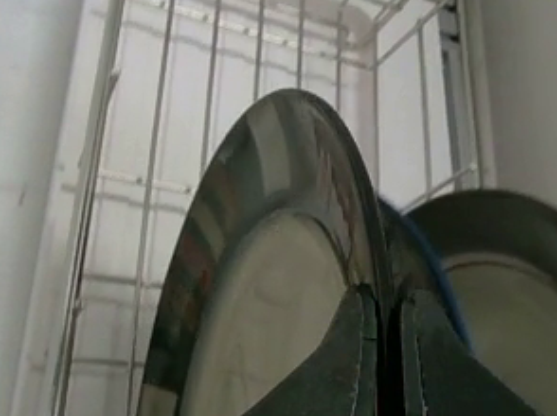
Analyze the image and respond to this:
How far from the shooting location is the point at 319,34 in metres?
0.50

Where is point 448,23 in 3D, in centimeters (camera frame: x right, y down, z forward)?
(13.7, -15.1, 59.2)

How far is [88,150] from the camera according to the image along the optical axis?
12.97 inches

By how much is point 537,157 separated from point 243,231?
360 mm

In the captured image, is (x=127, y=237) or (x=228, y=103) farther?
(x=228, y=103)

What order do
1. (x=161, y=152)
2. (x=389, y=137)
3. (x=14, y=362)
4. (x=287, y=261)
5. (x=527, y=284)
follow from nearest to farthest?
(x=287, y=261) → (x=527, y=284) → (x=14, y=362) → (x=161, y=152) → (x=389, y=137)

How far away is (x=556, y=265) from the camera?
0.23 m

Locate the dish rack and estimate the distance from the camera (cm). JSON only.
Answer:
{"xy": [148, 112], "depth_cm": 43.3}

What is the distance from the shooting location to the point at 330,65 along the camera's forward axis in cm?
49.8

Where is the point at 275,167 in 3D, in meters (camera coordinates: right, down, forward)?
(0.000, -0.011, 0.212)

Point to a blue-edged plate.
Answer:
[431,282]

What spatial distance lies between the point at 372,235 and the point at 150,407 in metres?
0.17

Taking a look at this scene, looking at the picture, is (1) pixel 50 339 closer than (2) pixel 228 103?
Yes

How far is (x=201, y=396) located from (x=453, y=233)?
10.8 cm

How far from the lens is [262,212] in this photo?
0.729ft

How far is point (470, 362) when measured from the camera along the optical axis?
0.327 feet

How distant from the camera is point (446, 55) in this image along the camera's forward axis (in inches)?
22.73

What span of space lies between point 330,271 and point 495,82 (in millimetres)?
457

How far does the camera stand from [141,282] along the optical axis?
387 mm
